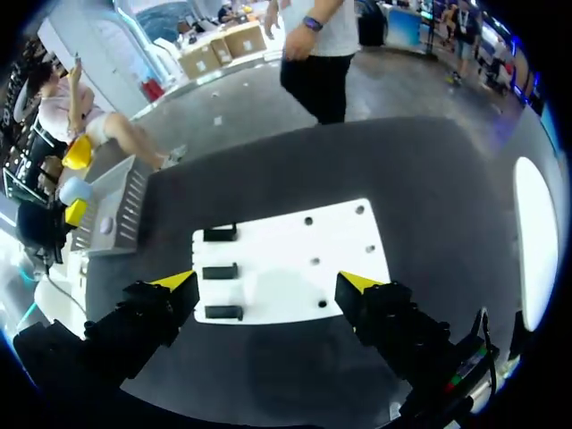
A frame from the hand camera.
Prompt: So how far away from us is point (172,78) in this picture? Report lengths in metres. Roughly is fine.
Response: I'd say 2.28 metres.

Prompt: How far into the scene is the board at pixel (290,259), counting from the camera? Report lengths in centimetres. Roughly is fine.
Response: Somewhere near 26 centimetres.

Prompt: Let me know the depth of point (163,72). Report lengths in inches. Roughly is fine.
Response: 85 inches from the camera.

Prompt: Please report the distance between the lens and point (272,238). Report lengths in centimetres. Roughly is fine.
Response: Roughly 28 centimetres.

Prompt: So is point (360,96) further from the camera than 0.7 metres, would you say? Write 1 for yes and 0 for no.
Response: 1

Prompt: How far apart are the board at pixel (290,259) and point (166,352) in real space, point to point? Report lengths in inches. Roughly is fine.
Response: That's roughly 12 inches.

